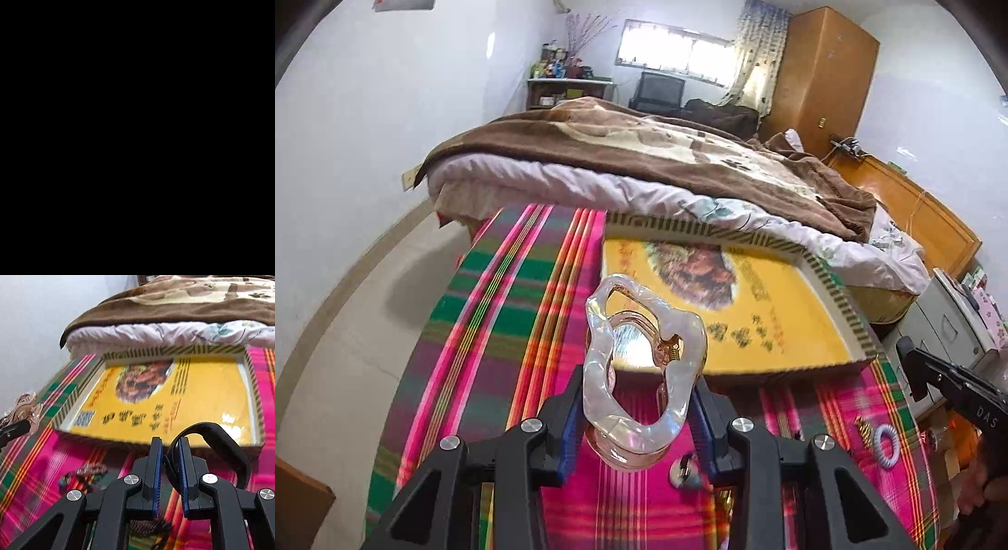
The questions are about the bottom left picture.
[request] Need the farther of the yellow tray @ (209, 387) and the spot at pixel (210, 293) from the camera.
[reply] I think the spot at pixel (210, 293).
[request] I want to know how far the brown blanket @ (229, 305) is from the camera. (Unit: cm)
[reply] 66.1cm.
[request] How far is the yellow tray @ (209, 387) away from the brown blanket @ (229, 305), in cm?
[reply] It comes to 63.5cm.
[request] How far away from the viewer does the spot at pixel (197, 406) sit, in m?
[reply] 0.277m from the camera.
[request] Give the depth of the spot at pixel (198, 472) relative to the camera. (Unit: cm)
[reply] Close to 8.1cm.
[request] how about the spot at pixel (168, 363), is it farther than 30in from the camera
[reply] nope
